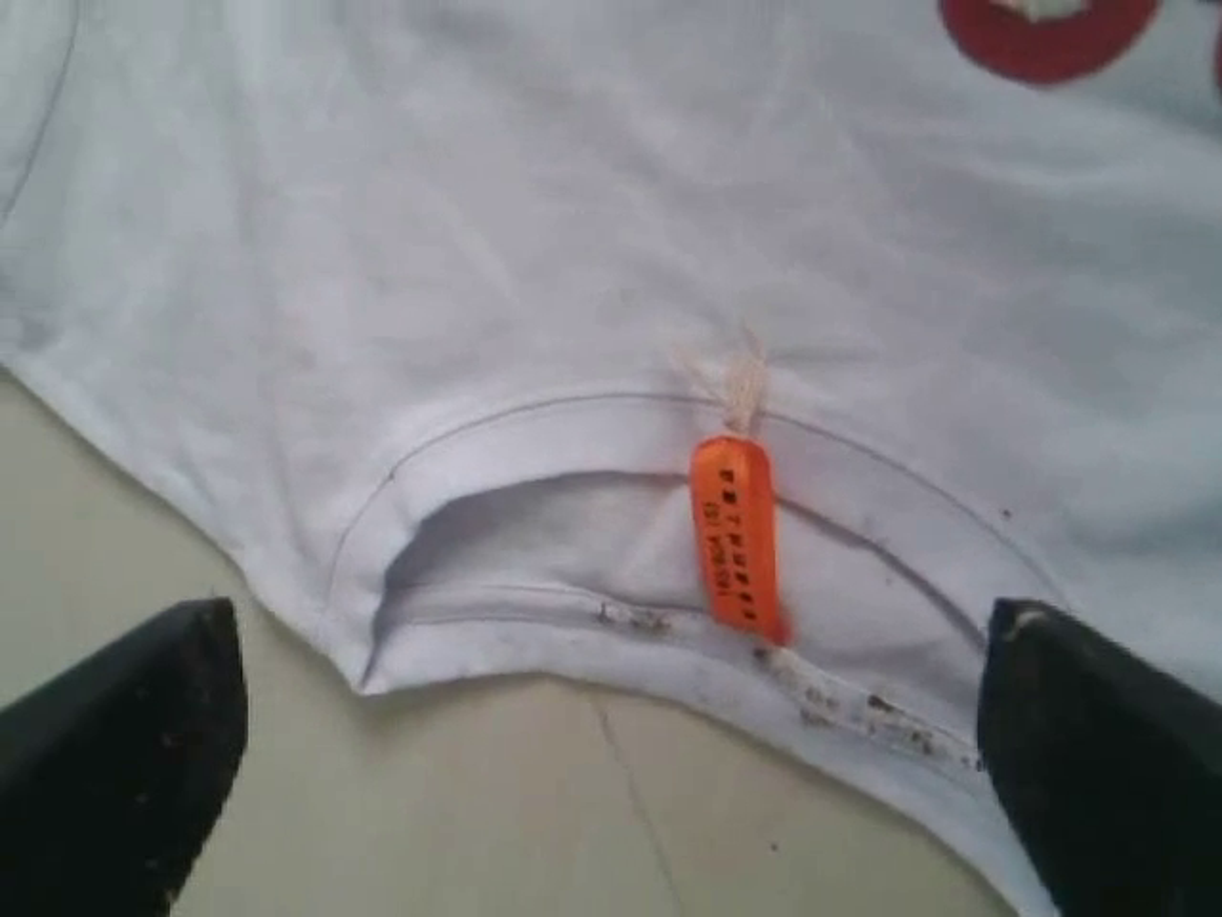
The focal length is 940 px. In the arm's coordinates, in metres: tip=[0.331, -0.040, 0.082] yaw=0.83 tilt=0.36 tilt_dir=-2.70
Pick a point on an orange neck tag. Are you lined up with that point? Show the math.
Orange neck tag: pixel (739, 537)
Spot straight below the gripper: (749, 479)
Gap right in the image ~ -0.002 m
Gap up in the image ~ -0.014 m
Image right, in the arm's axes = (cos(yaw), sin(yaw)) = (cos(0.83), sin(0.83)) = (0.675, 0.738)
Image up, in the arm's axes = (-sin(yaw), cos(yaw)) = (-0.738, 0.675)
Move = gap right * image right + gap up * image up = -0.002 * (0.675, 0.738) + (-0.014) * (-0.738, 0.675) = (0.009, -0.011) m
Target = tip + move = (0.331, -0.040) + (0.009, -0.011) = (0.340, -0.051) m
Distance to move = sqrt(0.009**2 + (-0.011)**2) = 0.014 m
Lined up (within 0.02 m)? 0.014 < 0.02, so yes
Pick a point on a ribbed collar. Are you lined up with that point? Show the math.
Ribbed collar: pixel (575, 612)
Spot straight below the gripper: (749, 479)
Gap right in the image ~ -0.045 m
Gap up in the image ~ -0.044 m
Image right, in the arm's axes = (cos(yaw), sin(yaw)) = (cos(0.83), sin(0.83)) = (0.675, 0.738)
Image up, in the arm's axes = (-sin(yaw), cos(yaw)) = (-0.738, 0.675)
Move = gap right * image right + gap up * image up = -0.045 * (0.675, 0.738) + (-0.044) * (-0.738, 0.675) = (0.002, -0.063) m
Target = tip + move = (0.331, -0.040) + (0.002, -0.063) = (0.333, -0.103) m
Distance to move = sqrt(0.002**2 + (-0.063)**2) = 0.063 m
Lined up (within 0.02 m)? 0.063 >= 0.02, so no
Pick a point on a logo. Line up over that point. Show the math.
Logo: pixel (1049, 29)
Spot straight below the gripper: (749, 479)
Gap right in the image ~ 0.050 m
Gap up in the image ~ 0.089 m
Image right, in the arm's axes = (cos(yaw), sin(yaw)) = (cos(0.83), sin(0.83)) = (0.675, 0.738)
Image up, in the arm's axes = (-sin(yaw), cos(yaw)) = (-0.738, 0.675)
Move = gap right * image right + gap up * image up = 0.050 * (0.675, 0.738) + 0.089 * (-0.738, 0.675) = (-0.032, 0.097) m
Target = tip + move = (0.331, -0.040) + (-0.032, 0.097) = (0.299, 0.057) m
Distance to move = sqrt((-0.032)**2 + 0.097**2) = 0.102 m
Already lined up (within 0.02 m)? 0.102 >= 0.02, so no
